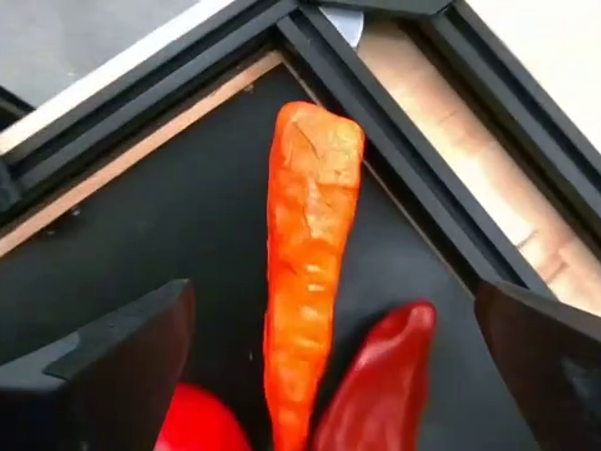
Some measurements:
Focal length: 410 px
Depth of the orange carrot at (x=303, y=276) from the viewer (m)?
=> 0.135
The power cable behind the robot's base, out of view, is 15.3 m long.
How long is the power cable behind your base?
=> 15.3 m
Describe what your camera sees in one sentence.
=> An orange carrot lies on a dark surface beside a long red pepper and a rounded, shiny red object, with black frame rails behind them and two dark gripper fingers at the sides.
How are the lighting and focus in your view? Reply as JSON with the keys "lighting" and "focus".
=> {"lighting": "bright, with shiny highlights on the objects", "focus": "somewhat soft, with the gripper fingers blurry"}
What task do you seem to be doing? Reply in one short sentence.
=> I seem to be reaching down to pick up one of the vegetables, probably the carrot between my fingers.
